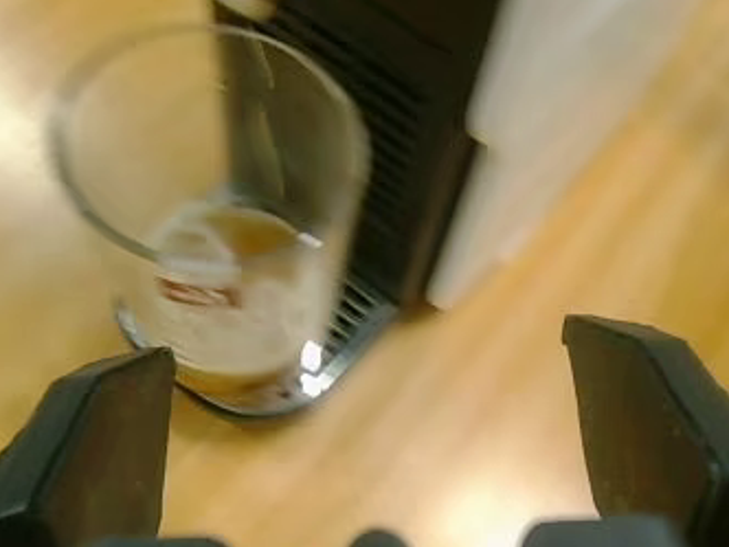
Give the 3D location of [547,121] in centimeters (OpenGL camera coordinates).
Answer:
(5.3, 4.3, -20.2)

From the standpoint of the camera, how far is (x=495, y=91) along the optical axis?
0.16 m

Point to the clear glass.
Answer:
(211, 205)

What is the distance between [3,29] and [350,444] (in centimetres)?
25.3

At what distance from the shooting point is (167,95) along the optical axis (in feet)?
0.65

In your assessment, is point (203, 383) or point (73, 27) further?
point (73, 27)

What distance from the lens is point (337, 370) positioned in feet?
0.74

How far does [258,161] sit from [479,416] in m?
0.12

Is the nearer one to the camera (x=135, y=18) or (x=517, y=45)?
(x=517, y=45)

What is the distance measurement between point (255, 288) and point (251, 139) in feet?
0.24

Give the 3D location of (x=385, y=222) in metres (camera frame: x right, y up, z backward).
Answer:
(0.007, 0.016, -0.216)

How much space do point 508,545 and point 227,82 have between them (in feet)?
0.59

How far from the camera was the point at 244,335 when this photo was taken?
0.591ft

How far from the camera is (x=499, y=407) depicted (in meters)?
0.25

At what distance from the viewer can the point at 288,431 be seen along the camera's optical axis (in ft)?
0.77

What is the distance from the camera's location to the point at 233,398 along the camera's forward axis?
210 millimetres

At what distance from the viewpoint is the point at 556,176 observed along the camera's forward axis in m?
0.28

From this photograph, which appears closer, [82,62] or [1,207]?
[1,207]
